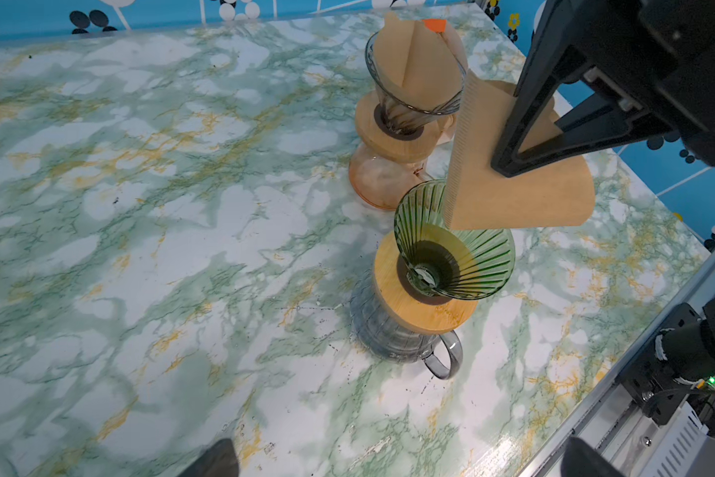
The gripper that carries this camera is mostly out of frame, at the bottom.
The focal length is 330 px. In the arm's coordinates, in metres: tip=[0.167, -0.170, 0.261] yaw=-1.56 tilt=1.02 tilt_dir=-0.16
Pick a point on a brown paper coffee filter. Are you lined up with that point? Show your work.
Brown paper coffee filter: pixel (519, 194)
Where the gripper would land if lowered straight down: (321, 467)
Error right in the image ~ 0.090 m
Error up in the image ~ 0.136 m
Image right, in the arm's axes = (cos(yaw), sin(yaw)) = (cos(-1.56), sin(-1.56)) = (0.011, -1.000)
Image up, in the arm's axes = (-sin(yaw), cos(yaw)) = (1.000, 0.011)
Move = error right * image right + error up * image up = 0.090 * (0.011, -1.000) + 0.136 * (1.000, 0.011) = (0.137, -0.089) m
Goal = tip + move = (0.167, -0.170) + (0.137, -0.089) = (0.304, -0.259) m
Length of the move = sqrt(0.137**2 + (-0.089)**2) = 0.163 m
Lined up (within 0.02 m)? 0.163 >= 0.02, so no
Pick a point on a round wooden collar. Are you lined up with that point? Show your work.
Round wooden collar: pixel (442, 316)
Where the gripper would land if lowered straight down: (321, 467)
Error right in the image ~ 0.081 m
Error up in the image ~ 0.101 m
Image right, in the arm's axes = (cos(yaw), sin(yaw)) = (cos(-1.56), sin(-1.56)) = (0.011, -1.000)
Image up, in the arm's axes = (-sin(yaw), cos(yaw)) = (1.000, 0.011)
Move = error right * image right + error up * image up = 0.081 * (0.011, -1.000) + 0.101 * (1.000, 0.011) = (0.102, -0.080) m
Goal = tip + move = (0.167, -0.170) + (0.102, -0.080) = (0.269, -0.250) m
Length of the move = sqrt(0.102**2 + (-0.080)**2) = 0.130 m
Lined up (within 0.02 m)? 0.130 >= 0.02, so no
